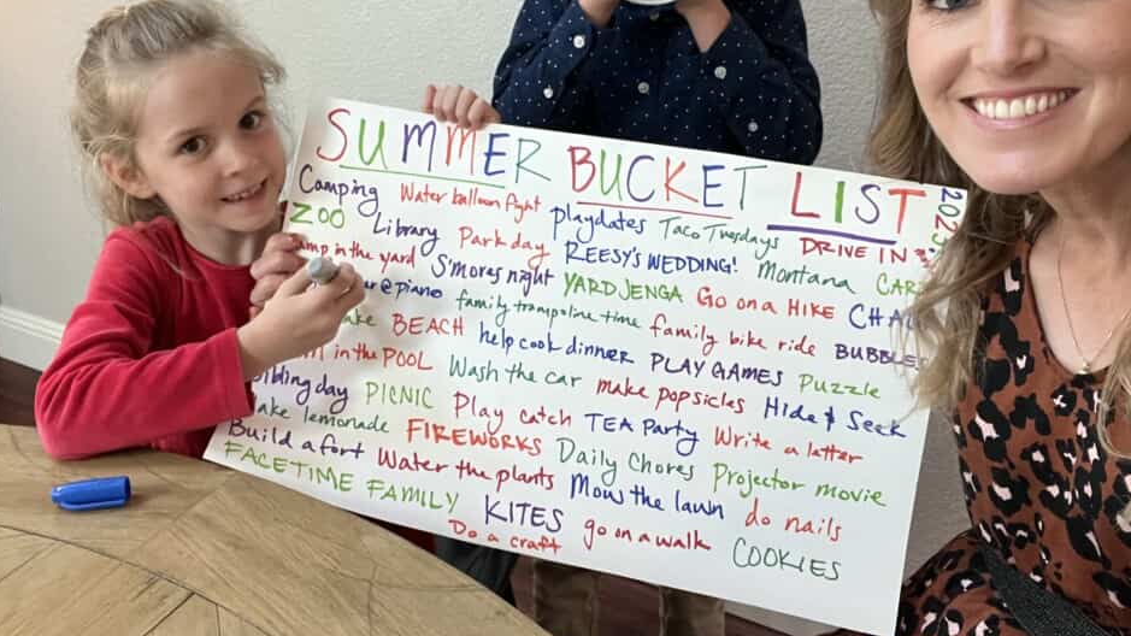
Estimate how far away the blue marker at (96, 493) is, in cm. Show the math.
Edge pixels: (51, 498), (131, 491)
Real size parallel to the image plane ~ 7.0 cm
Apparent size = sqrt((131 - 51)**2 + (498 - 491)**2) = 80 px
Focal length ~ 1020 px
Depth = focal length * real size / apparent size = 1020 * 7.0 / 80 = 89.2 cm
